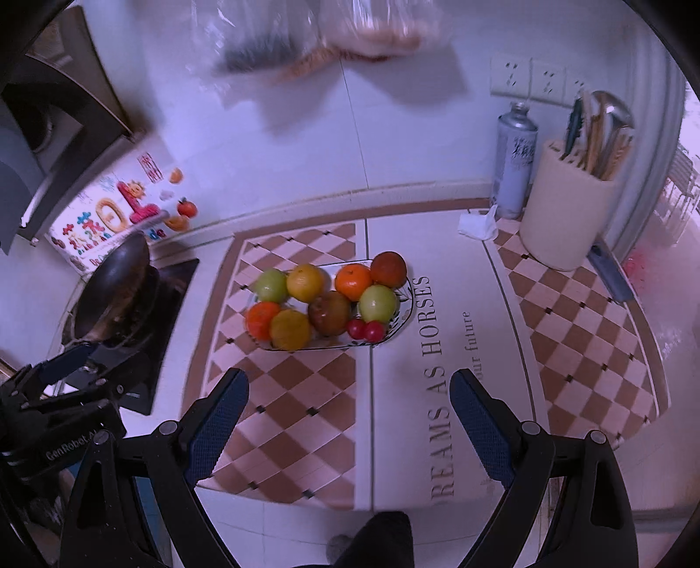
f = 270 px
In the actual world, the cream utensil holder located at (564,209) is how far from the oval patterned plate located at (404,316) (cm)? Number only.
31.3
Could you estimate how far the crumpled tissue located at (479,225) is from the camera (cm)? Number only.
46.8
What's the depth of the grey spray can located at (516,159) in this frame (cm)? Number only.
36.9
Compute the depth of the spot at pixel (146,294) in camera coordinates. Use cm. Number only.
46.3
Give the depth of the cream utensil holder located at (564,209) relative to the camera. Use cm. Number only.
30.4
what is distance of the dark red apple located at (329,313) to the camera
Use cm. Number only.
36.6
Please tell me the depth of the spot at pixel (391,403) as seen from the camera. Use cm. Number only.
33.4
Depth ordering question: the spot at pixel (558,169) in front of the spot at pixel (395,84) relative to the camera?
Yes.
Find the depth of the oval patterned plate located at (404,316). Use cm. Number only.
37.8
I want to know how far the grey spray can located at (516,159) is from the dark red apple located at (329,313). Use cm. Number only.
42.4
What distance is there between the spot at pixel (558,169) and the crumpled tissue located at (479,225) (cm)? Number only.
20.8
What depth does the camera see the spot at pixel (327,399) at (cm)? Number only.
35.4
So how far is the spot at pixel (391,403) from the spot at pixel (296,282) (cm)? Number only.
22.5
